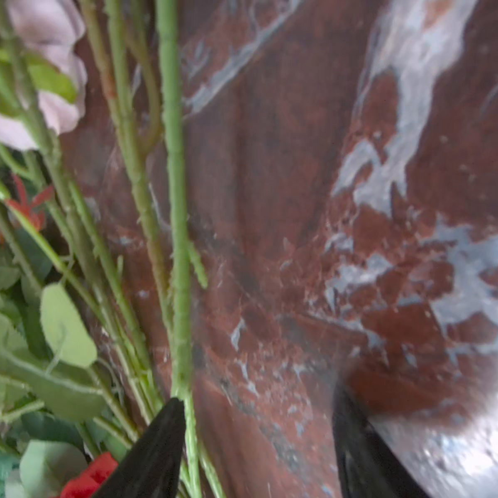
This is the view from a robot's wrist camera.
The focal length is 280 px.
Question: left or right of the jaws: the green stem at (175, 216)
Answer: left

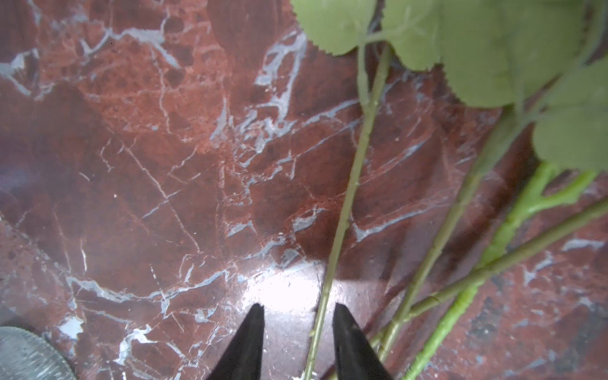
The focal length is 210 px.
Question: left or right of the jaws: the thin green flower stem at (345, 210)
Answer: right

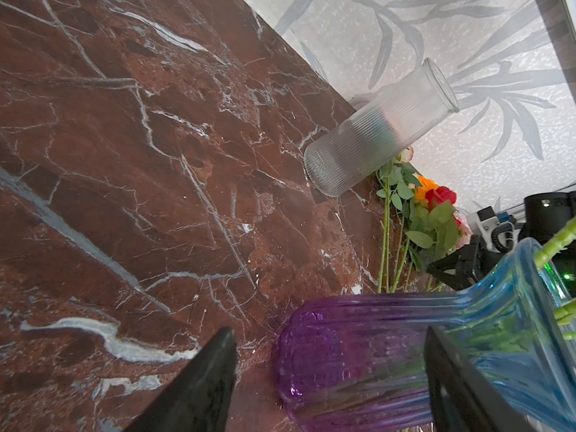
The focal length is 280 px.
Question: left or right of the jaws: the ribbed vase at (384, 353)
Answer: right

